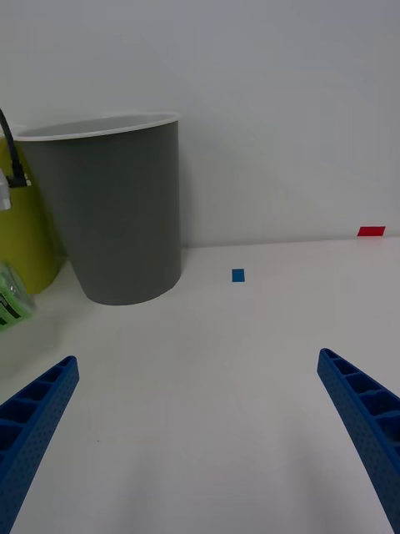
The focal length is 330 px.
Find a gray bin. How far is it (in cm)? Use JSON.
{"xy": [116, 217], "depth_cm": 40.7}
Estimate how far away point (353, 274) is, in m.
0.472
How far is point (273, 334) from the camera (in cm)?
38.7
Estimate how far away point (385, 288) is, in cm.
43.4
